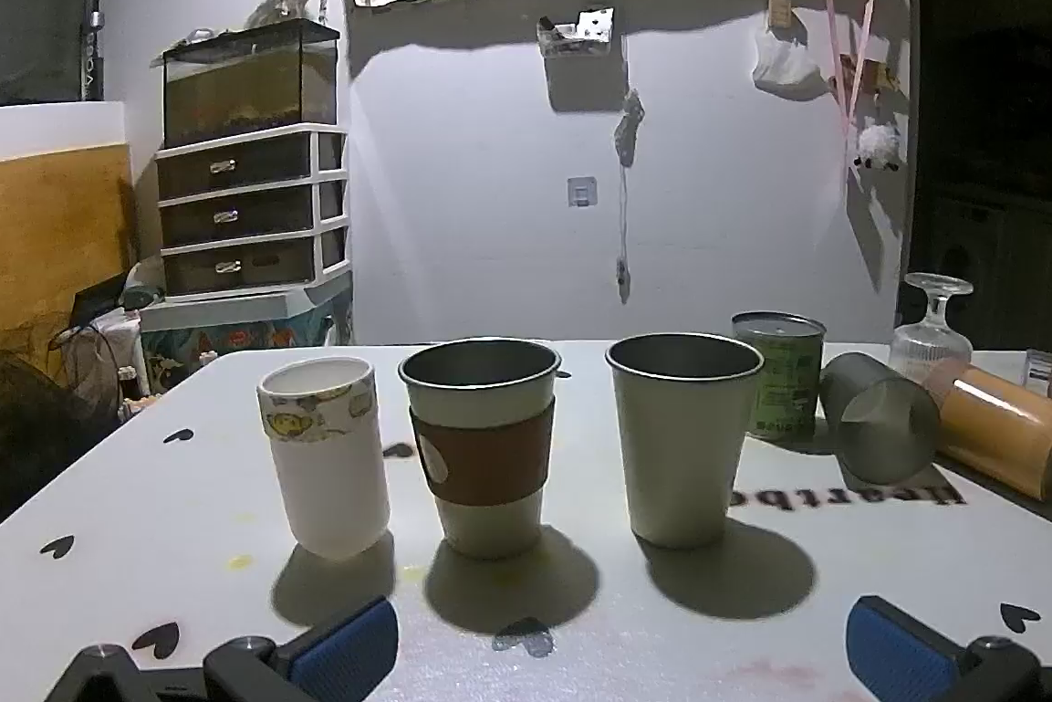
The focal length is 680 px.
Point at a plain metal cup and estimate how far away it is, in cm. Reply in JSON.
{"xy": [681, 438], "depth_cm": 34.7}
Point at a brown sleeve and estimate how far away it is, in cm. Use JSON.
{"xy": [485, 446], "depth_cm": 33.2}
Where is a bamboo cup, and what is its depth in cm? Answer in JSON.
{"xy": [1006, 427], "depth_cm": 42.0}
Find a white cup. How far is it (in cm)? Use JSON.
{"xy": [327, 457], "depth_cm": 32.5}
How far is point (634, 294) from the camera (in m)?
1.35
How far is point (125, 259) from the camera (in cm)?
117.3
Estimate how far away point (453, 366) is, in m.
0.38
